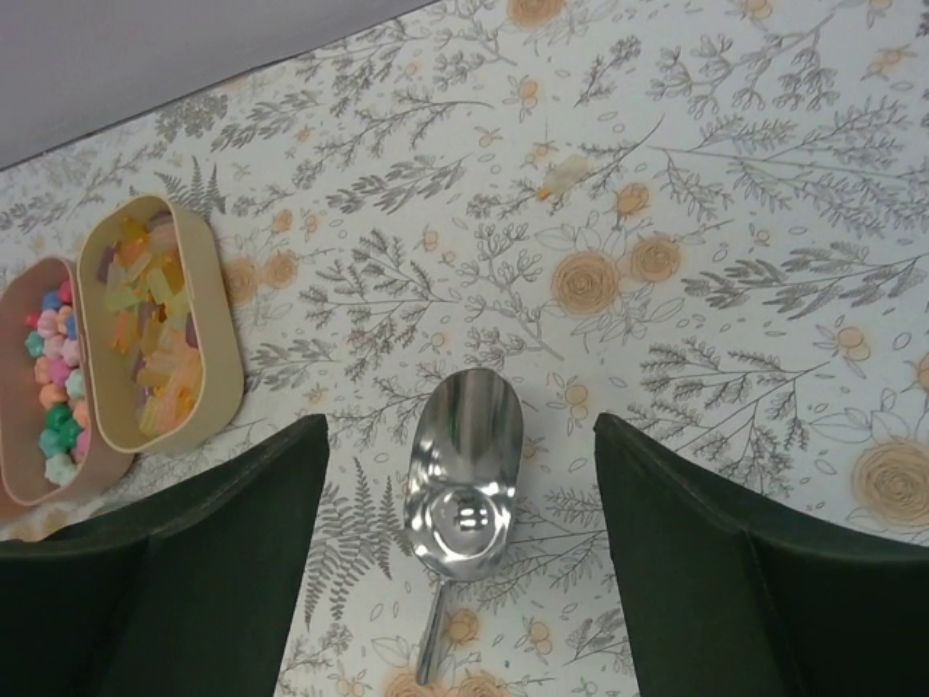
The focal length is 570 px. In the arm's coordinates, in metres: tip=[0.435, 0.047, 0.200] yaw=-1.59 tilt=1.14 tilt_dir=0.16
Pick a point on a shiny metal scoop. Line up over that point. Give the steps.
Shiny metal scoop: pixel (459, 507)
Spot straight below the gripper: (584, 461)
Error right in the image ≈ -0.062 m
Error up in the image ≈ -0.024 m
Image right, in the arm's axes = (cos(yaw), sin(yaw)) = (cos(-1.59), sin(-1.59)) = (-0.019, -1.000)
Image up, in the arm's axes = (-sin(yaw), cos(yaw)) = (1.000, -0.019)
Move = error right × image right + error up × image up = -0.062 × (-0.019, -1.000) + (-0.024) × (1.000, -0.019) = (-0.023, 0.062) m
New position = tip + move = (0.435, 0.047) + (-0.023, 0.062) = (0.412, 0.109) m
Length of the move = √((-0.023)² + 0.062²) = 0.066 m
Lined up before moving (within 0.02 m)? 0.066 ≥ 0.02, so no
